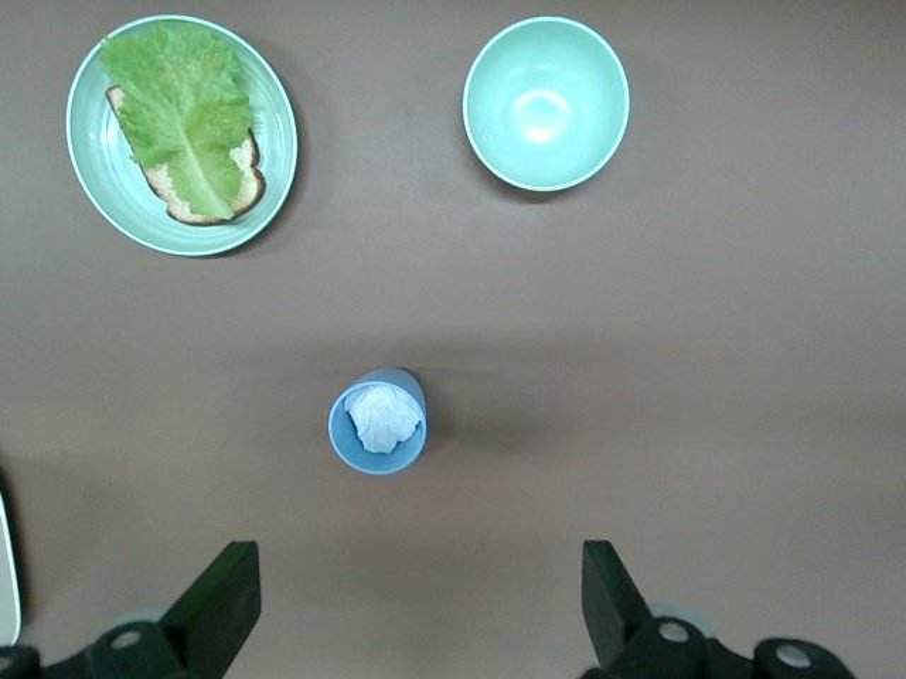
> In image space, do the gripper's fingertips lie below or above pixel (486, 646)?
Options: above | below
above
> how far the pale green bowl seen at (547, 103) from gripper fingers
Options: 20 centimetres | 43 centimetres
43 centimetres
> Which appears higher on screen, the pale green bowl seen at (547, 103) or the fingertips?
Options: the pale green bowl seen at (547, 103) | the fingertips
the pale green bowl seen at (547, 103)
